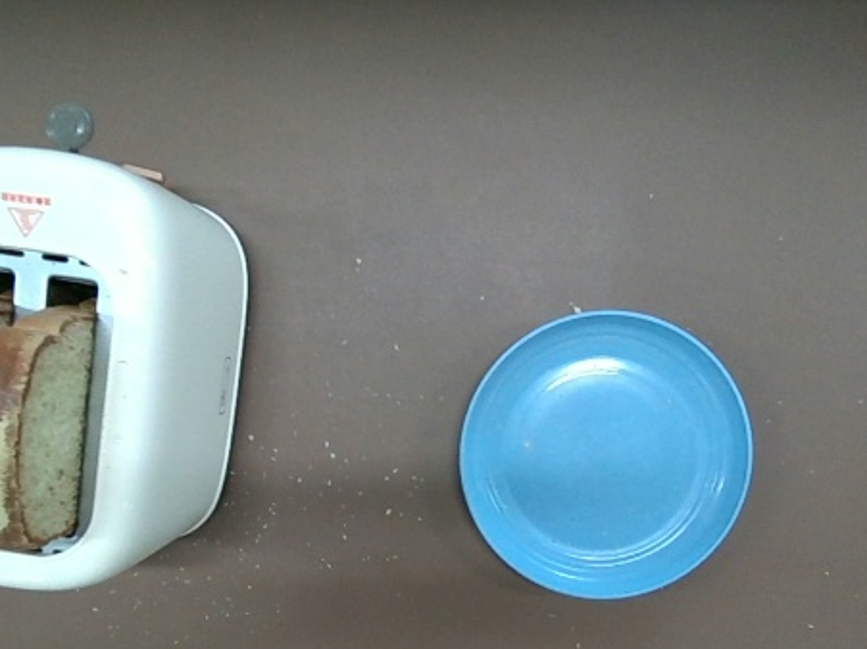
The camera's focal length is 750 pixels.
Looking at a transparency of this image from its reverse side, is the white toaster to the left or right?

right

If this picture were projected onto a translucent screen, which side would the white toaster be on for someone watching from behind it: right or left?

right

